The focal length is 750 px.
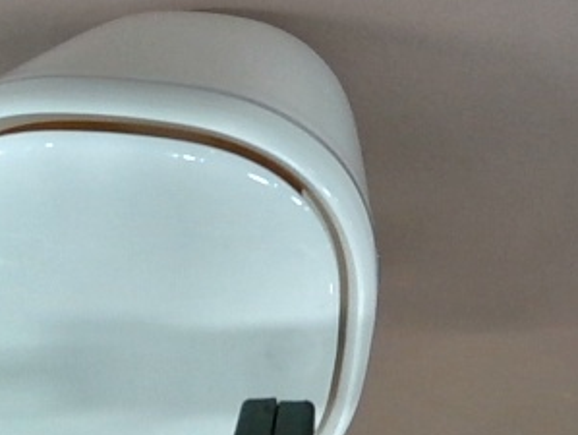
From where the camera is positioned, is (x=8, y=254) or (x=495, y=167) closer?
(x=8, y=254)

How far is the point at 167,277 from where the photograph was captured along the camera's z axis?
0.193 meters

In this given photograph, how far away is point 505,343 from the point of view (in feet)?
1.160

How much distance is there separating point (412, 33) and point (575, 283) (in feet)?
0.457

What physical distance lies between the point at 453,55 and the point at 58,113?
0.571ft

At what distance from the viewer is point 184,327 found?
0.653 ft

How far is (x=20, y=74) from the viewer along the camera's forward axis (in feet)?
0.653

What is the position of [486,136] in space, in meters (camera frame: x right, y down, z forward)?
(0.084, -0.035, 0.311)

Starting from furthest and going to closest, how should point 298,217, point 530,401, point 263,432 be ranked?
point 530,401, point 298,217, point 263,432

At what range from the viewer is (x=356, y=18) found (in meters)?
0.294

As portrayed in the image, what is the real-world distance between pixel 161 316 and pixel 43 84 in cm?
6.6

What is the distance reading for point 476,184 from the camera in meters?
0.320

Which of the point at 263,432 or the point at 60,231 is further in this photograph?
the point at 60,231

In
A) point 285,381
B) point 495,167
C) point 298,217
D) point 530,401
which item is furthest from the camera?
point 530,401

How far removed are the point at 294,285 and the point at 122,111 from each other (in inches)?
2.38

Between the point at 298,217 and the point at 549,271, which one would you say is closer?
the point at 298,217

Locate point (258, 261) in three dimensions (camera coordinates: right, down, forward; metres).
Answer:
(-0.008, 0.011, 0.189)

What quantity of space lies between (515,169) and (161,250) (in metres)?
0.183

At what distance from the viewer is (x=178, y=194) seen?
182mm

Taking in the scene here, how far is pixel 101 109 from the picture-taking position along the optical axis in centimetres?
17.9

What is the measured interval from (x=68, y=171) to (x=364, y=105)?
156mm

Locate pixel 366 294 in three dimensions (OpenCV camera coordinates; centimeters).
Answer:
(2.0, 2.0, 19.7)

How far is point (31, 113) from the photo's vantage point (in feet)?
0.592
